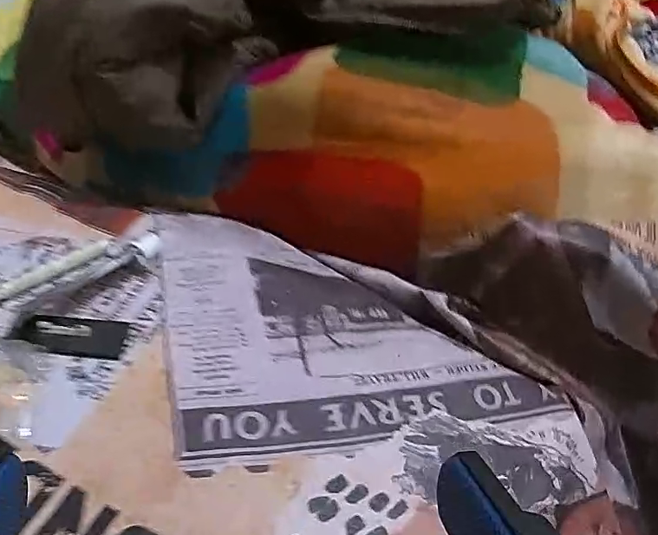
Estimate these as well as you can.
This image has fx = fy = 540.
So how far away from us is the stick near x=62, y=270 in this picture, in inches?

12.1 inches

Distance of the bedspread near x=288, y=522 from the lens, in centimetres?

20.8 centimetres

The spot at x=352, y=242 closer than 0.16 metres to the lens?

No

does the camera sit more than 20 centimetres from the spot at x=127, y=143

Yes

